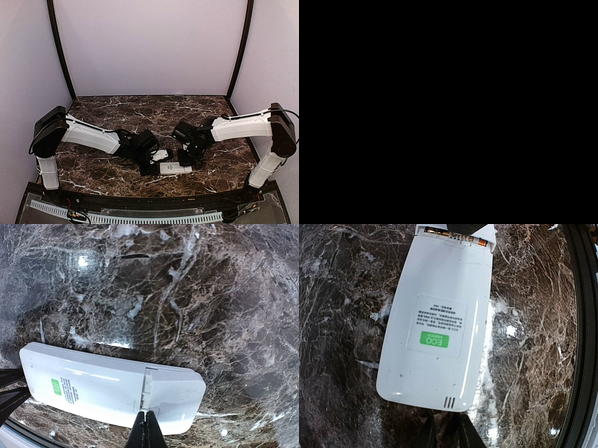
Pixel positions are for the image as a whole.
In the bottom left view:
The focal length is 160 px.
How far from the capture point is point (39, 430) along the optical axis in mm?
170

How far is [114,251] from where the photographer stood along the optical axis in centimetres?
8.5

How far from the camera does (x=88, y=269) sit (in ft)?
0.298

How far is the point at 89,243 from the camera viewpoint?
0.278ft

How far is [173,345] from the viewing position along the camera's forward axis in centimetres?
10.1

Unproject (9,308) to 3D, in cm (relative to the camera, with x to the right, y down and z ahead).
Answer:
(-12.4, -2.5, 10.8)

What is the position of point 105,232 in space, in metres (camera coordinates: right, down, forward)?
(-0.024, -0.064, 0.082)

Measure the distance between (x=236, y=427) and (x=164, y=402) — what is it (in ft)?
0.312

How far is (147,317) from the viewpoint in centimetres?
9.7

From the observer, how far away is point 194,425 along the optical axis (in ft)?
0.408

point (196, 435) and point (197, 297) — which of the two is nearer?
point (197, 297)

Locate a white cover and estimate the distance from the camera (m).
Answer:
(175, 397), 0.095 m

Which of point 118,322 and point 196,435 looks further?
point 196,435

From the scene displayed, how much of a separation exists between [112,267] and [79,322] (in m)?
0.044

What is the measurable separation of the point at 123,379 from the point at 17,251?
133 mm

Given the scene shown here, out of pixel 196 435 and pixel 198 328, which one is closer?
pixel 198 328

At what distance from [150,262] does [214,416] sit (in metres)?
0.131

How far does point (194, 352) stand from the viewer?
101 millimetres
